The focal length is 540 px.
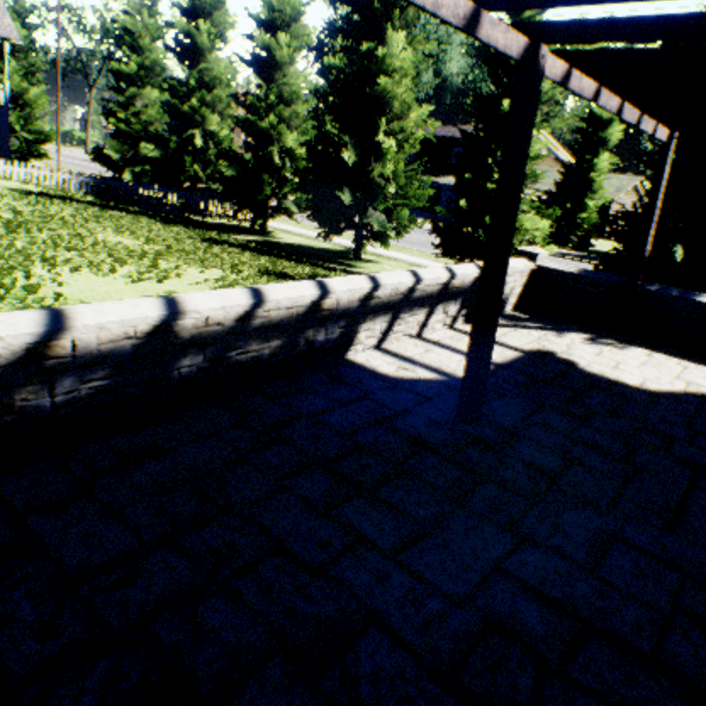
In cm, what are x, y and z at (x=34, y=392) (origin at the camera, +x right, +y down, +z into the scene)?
(-199, 23, 360)

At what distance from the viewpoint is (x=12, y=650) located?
235 centimetres

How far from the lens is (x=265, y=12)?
20.0 meters

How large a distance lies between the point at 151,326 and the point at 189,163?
74.9ft

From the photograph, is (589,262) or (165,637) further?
(589,262)

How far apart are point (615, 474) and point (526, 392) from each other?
1459 mm

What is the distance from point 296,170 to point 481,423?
16.2 metres

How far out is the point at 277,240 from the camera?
22516 mm

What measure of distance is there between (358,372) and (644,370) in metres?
3.71

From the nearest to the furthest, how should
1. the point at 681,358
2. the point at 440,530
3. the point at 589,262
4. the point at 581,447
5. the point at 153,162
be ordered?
the point at 440,530, the point at 581,447, the point at 681,358, the point at 153,162, the point at 589,262

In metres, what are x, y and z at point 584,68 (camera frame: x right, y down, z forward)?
(1.95, -2.38, 4.20)

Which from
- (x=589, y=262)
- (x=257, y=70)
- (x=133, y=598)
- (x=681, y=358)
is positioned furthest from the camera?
(x=589, y=262)

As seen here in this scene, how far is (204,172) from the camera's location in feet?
83.1

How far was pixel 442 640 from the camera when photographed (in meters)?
2.59

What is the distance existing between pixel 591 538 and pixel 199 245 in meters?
12.3

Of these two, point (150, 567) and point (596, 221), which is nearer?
point (150, 567)

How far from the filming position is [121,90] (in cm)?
2780

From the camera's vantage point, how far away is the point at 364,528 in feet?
10.7

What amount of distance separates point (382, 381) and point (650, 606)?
2.94 m

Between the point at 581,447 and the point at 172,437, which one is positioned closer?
the point at 172,437

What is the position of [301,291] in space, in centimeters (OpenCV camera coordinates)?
(-47, -60, 508)

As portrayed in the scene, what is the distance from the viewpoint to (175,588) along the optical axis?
2.72 m

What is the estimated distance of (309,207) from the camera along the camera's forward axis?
1953cm
